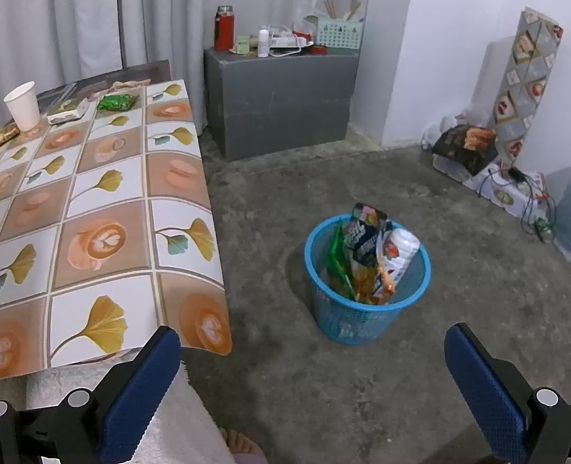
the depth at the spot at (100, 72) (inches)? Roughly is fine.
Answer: I'd estimate 39in.
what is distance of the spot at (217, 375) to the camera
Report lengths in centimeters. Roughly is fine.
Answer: Depth: 63cm.
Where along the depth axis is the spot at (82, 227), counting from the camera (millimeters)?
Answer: It's about 286mm away.
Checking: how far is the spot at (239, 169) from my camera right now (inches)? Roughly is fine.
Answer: The spot at (239, 169) sits about 47in away.
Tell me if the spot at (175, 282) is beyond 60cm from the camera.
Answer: no
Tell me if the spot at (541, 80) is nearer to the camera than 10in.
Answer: no
